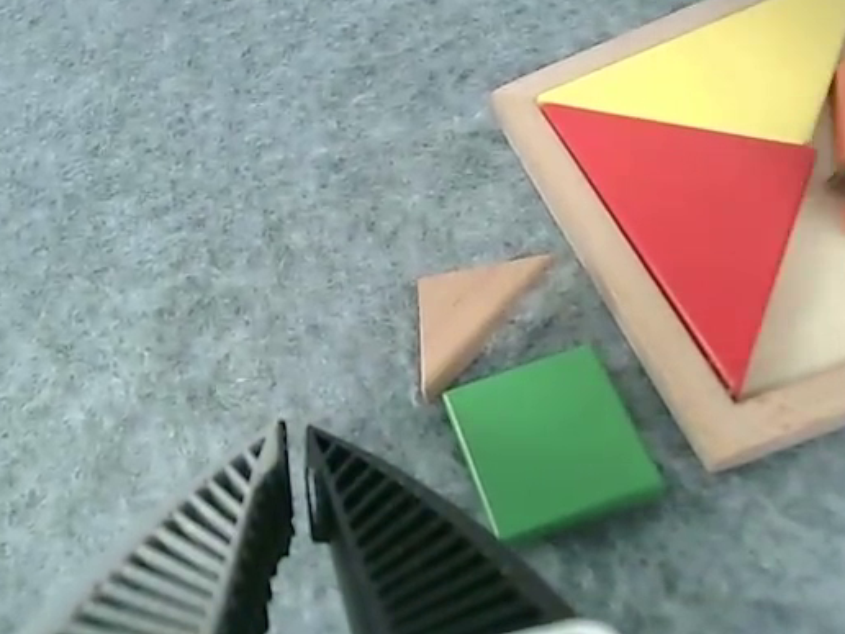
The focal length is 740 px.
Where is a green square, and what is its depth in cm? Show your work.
Position in the image: (554, 439)
Edge pixels: (471, 471), (629, 416)
Apparent size = √((629 − 471)² + (471 − 416)²) = 167 px
True size ≈ 3.5 cm
Distance = focal length × true size / apparent size = 740 × 3.5 / 167 = 15.5 cm
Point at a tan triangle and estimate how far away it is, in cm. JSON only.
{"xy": [464, 308], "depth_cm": 18.2}
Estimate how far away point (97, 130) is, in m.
0.250
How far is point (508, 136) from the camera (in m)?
0.211
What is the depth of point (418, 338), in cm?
18.8
